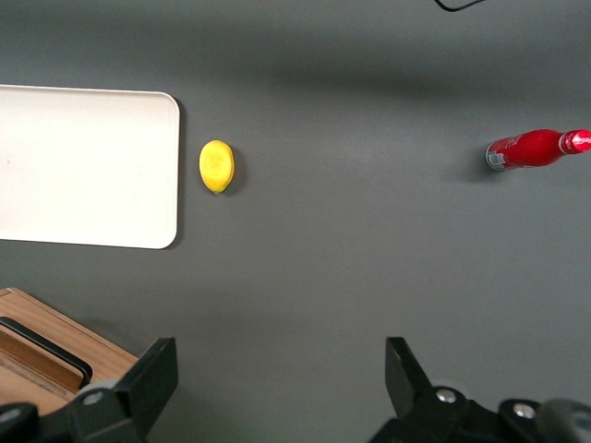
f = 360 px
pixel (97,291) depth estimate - 648 mm
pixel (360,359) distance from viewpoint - 647 mm
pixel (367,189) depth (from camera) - 621 mm
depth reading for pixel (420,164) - 616 mm
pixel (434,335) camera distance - 640 mm
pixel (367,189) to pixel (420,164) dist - 102 mm
